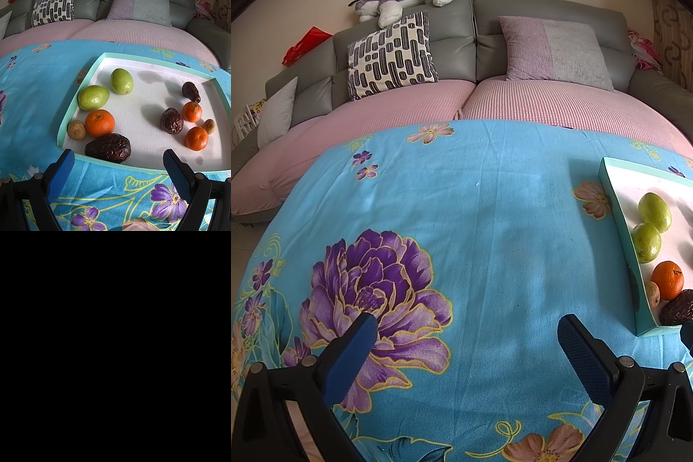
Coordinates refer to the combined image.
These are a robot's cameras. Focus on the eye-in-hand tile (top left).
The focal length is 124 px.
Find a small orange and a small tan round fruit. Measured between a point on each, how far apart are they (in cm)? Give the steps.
Small orange: pixel (192, 112), depth ≈ 17.1 cm
Small tan round fruit: pixel (76, 129), depth ≈ 15.3 cm
Difference in the image plane ≈ 17.2 cm
Depth difference = 17.1 − 15.3 = 1.8 cm
Distance = √(difference in the image plane² + depth difference²) = √(17.2² + 1.8²) = 17.3 cm
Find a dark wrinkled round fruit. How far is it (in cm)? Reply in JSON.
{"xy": [171, 121], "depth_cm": 15.6}
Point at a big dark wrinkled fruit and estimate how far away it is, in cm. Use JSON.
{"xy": [108, 147], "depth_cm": 13.3}
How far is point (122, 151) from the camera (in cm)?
13.1
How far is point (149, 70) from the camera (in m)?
0.268
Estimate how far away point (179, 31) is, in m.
0.550
